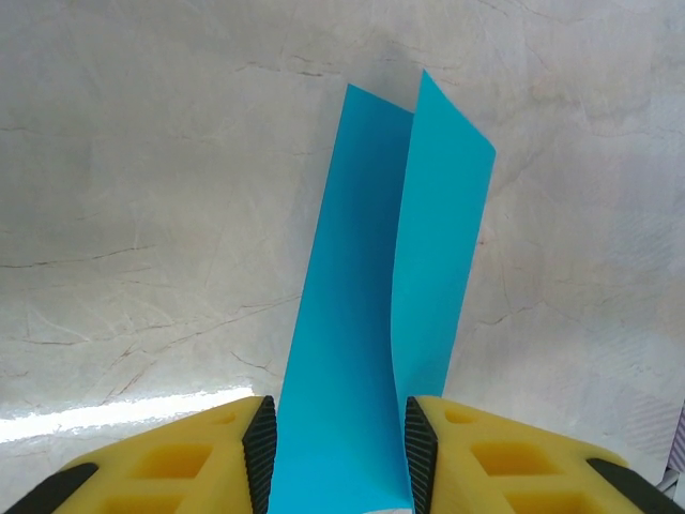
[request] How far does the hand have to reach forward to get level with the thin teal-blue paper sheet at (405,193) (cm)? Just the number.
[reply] 10.6
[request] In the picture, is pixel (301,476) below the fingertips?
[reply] yes
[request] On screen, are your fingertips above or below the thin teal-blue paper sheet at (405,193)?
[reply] below
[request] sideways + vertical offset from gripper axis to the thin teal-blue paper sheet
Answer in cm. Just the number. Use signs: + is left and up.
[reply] (-2.9, +1.8)
